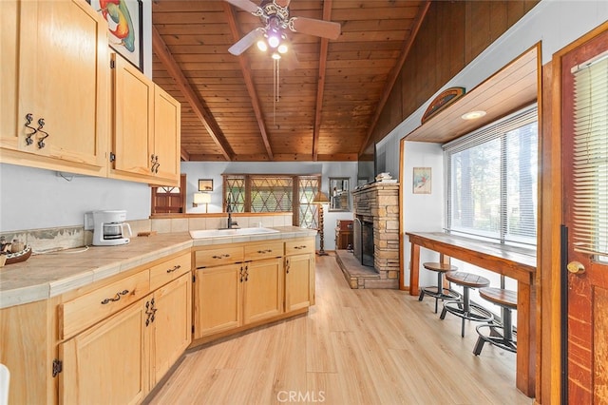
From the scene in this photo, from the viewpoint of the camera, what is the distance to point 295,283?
8.25 feet

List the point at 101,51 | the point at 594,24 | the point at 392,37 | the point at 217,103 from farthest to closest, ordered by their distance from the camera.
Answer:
1. the point at 217,103
2. the point at 392,37
3. the point at 101,51
4. the point at 594,24

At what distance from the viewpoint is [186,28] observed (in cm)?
320

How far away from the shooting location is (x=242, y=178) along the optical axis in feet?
20.6

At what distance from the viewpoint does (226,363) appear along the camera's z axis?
1817mm

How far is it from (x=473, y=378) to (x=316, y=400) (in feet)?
3.71

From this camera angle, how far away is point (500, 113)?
94.7 inches

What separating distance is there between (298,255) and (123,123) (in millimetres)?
1839

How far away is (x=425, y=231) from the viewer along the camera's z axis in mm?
3424

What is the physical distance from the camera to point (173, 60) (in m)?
3.56

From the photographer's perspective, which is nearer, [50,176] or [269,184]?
[50,176]

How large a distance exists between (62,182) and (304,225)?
198 inches

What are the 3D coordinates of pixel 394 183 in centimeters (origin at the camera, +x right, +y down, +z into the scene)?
(130, -27, 344)

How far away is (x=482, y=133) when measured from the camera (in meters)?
2.71

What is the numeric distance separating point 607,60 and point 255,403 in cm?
252

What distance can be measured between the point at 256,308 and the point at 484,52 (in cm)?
288

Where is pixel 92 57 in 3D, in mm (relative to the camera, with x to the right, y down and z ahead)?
(-1181, -809, 1335)

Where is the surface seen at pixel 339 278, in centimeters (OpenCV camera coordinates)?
(60, 127, 402)

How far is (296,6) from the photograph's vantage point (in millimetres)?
2912

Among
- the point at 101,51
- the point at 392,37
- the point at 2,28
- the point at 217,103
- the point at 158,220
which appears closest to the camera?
the point at 2,28

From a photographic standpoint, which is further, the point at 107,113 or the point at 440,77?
the point at 440,77

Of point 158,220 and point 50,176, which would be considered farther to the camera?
point 158,220

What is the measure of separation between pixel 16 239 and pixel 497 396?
2923 mm
